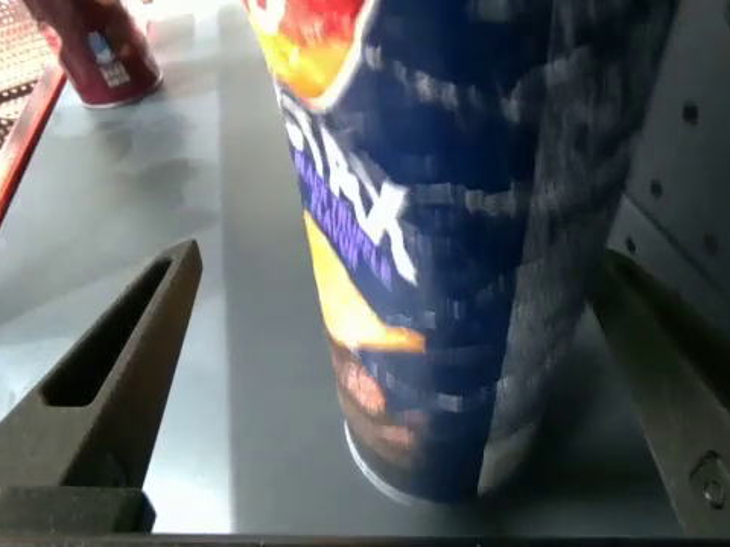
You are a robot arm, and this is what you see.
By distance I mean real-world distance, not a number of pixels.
Between the point at column 637, row 470 and the point at column 723, row 211, what's the distance?
Answer: ~8.8 cm
So how much further back is the point at column 637, row 470 than the point at column 723, row 211, then?
Answer: ~3.4 cm
The point at column 720, row 502 — depth?
Answer: ~7.8 cm
